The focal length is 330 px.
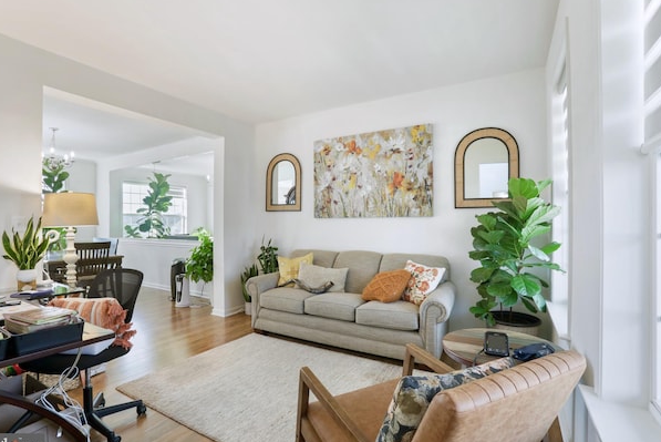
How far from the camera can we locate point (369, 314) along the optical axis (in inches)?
116

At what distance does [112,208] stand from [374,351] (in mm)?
6250

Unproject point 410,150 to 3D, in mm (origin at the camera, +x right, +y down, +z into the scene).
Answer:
(891, -797, 3678)

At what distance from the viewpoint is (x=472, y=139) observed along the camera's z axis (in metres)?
3.37

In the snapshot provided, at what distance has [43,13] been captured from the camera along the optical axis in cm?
216

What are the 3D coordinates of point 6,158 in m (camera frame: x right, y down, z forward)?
(-2.45, -0.47, 2.39)

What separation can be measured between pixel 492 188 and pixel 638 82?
2.23 m

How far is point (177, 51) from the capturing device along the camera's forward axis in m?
2.67

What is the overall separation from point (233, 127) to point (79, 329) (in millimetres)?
3644

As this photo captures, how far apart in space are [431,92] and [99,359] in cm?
374

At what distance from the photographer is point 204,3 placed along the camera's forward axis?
2101 mm

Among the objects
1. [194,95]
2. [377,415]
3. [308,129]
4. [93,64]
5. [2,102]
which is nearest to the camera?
[377,415]

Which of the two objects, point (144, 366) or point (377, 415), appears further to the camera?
point (144, 366)

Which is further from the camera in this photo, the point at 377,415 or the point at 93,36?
the point at 93,36

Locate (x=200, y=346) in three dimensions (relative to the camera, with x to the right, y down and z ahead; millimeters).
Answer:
(-1323, 1274, 3274)

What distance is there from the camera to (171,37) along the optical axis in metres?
2.46

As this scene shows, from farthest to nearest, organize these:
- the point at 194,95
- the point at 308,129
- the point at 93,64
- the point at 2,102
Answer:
the point at 308,129 → the point at 194,95 → the point at 93,64 → the point at 2,102

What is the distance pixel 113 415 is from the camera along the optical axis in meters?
2.05

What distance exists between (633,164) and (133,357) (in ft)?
12.1

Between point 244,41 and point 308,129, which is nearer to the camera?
point 244,41

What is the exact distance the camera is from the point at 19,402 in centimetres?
117

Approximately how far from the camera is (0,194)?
2379 mm

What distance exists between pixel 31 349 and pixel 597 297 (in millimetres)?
2093
